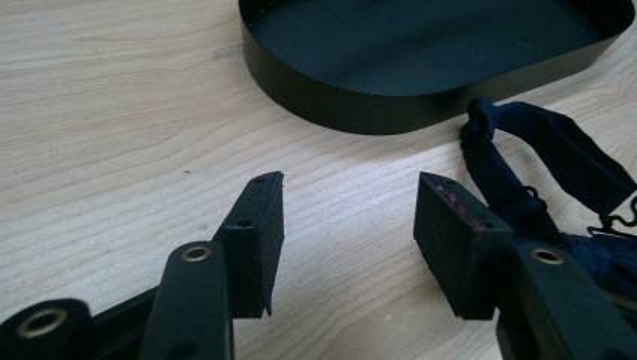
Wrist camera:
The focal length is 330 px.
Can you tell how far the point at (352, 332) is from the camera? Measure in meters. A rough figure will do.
0.13 m
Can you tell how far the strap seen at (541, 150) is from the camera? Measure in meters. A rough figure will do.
0.16 m
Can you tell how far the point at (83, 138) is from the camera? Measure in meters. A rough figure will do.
0.16 m
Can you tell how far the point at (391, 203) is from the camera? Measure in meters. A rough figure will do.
0.16 m
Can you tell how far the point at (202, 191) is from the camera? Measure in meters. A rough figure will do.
0.15 m
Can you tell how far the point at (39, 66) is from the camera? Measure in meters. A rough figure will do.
0.18 m
